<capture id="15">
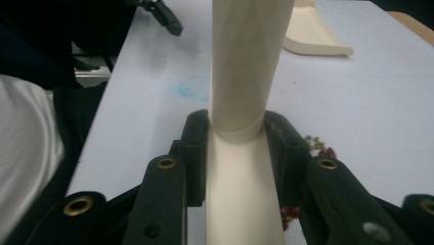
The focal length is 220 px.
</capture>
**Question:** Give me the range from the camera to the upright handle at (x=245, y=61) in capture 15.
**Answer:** 7.1 cm.

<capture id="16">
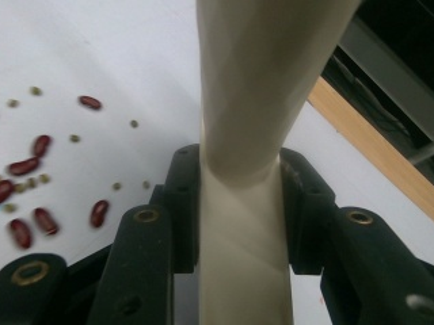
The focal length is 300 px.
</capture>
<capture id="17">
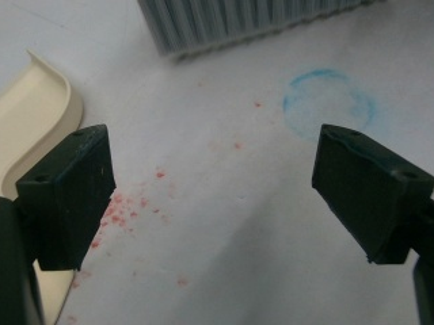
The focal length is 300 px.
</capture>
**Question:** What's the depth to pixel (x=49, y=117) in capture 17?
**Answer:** 20.3 cm.

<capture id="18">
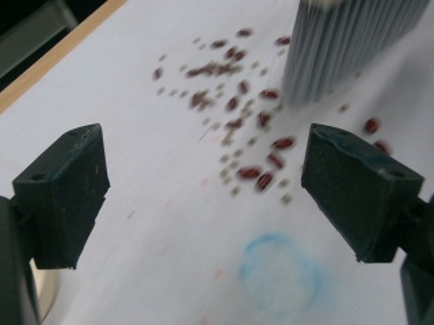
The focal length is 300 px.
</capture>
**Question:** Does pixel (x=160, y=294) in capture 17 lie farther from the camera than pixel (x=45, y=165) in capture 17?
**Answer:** Yes.

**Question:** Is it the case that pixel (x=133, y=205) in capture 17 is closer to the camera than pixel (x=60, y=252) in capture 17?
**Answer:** No.

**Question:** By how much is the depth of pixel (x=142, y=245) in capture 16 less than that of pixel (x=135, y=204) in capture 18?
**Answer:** 17.2 cm.

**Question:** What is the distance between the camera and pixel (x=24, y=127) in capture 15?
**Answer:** 21.4 cm.

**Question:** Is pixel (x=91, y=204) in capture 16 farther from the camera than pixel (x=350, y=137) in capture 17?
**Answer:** Yes.

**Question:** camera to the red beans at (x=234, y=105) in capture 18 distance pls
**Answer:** 27.4 cm.

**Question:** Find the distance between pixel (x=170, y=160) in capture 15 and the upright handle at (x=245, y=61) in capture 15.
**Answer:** 4.0 cm.

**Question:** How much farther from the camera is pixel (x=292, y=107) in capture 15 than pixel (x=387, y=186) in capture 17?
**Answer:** 16.8 cm.

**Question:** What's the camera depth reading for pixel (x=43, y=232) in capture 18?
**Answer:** 7.3 cm.

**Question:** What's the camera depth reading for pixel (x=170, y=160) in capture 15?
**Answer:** 7.4 cm.

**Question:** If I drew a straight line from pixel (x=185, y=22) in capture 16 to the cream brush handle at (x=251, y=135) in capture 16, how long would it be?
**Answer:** 24.5 cm.

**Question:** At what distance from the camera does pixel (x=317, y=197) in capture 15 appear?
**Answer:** 6.4 cm.

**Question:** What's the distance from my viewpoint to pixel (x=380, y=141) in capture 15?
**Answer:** 22.1 cm.

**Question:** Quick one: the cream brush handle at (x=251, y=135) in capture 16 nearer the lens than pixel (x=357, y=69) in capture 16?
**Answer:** Yes.

